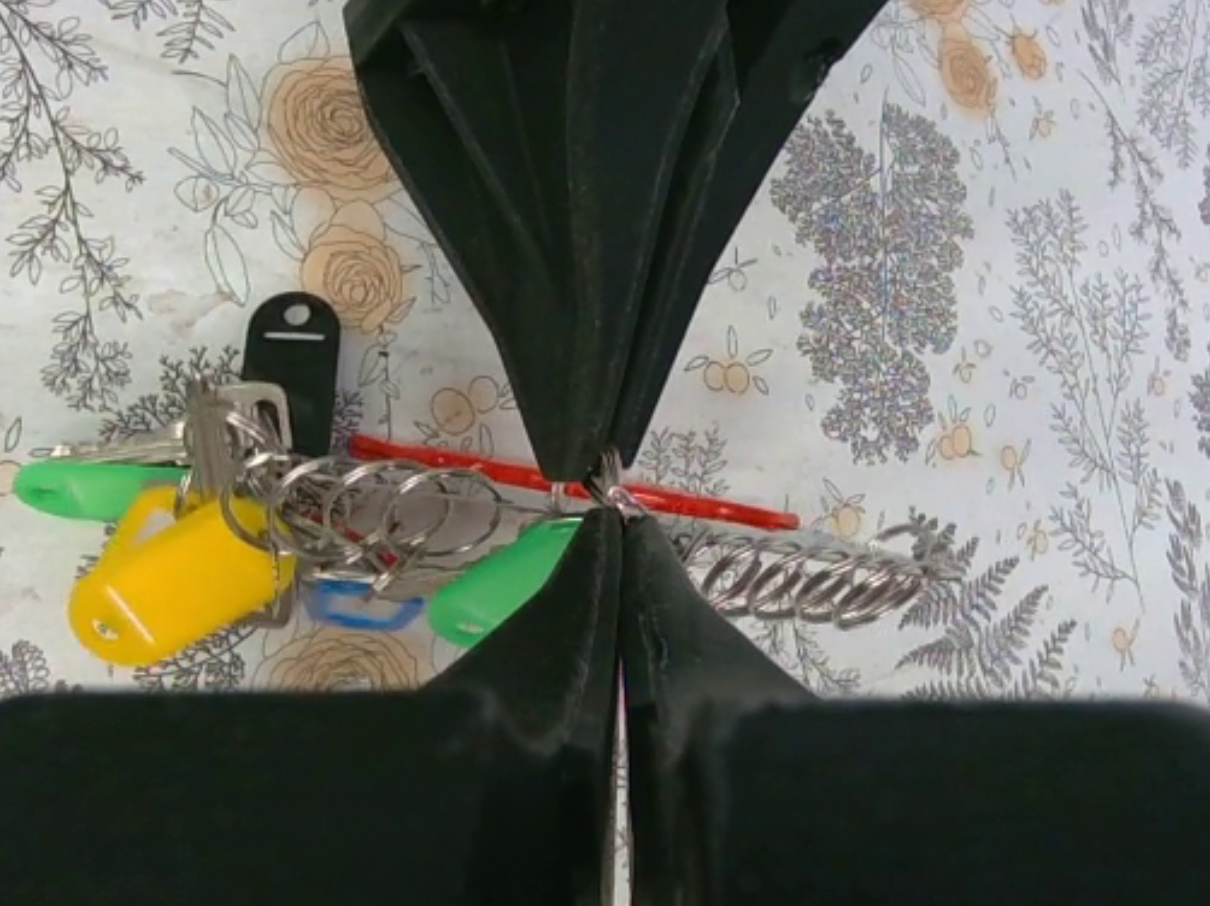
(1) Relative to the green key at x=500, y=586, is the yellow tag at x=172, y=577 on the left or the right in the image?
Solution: left
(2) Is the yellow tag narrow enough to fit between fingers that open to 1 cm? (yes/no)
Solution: no
